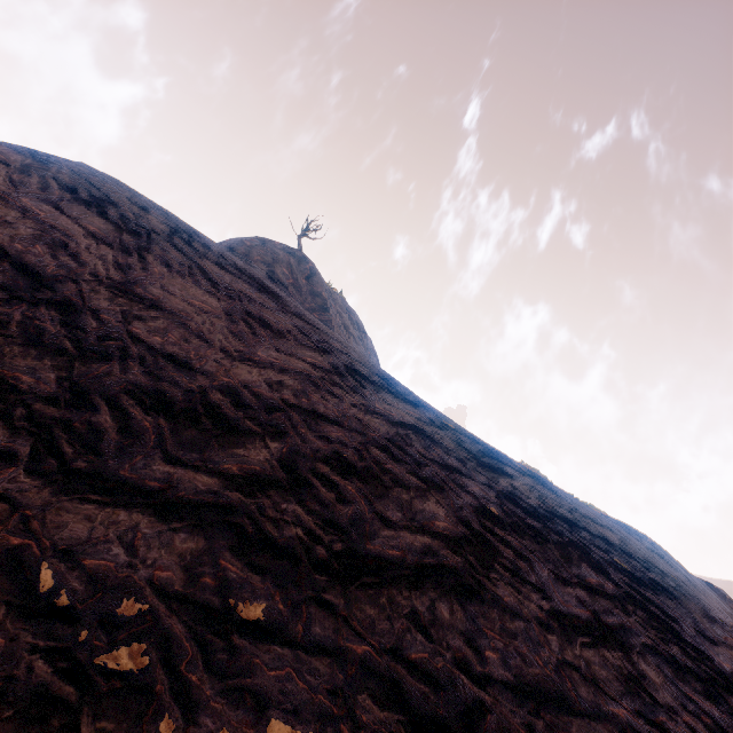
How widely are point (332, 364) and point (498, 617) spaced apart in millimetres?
6633

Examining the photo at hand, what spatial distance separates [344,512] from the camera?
5.09 m

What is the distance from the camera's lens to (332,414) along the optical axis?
24.4 ft

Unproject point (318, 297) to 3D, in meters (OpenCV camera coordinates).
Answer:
(-3.37, -4.91, 25.95)

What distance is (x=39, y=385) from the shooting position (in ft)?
15.5

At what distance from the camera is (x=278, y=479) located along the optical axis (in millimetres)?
5176

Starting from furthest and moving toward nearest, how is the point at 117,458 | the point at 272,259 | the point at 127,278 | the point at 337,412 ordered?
the point at 272,259 → the point at 127,278 → the point at 337,412 → the point at 117,458

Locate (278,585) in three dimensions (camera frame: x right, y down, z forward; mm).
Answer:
(-878, 2197, 3672)

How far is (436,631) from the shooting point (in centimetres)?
392

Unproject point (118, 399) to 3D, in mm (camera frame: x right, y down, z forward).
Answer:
(-3536, 465, 5227)

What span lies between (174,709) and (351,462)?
403 cm

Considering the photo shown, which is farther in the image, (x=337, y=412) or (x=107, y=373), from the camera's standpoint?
(x=337, y=412)

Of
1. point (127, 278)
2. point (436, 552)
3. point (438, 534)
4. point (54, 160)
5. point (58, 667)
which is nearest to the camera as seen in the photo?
point (58, 667)

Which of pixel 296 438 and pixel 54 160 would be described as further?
pixel 54 160

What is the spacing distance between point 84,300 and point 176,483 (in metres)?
4.57

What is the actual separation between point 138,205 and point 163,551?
12.1 metres

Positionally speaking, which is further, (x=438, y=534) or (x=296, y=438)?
(x=296, y=438)

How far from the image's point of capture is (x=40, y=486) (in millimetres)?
3533

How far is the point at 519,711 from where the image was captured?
3443 millimetres

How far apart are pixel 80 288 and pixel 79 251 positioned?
4.84ft

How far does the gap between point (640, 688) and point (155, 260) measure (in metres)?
12.1

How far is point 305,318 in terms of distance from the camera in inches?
489

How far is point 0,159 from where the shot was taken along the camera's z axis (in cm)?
866
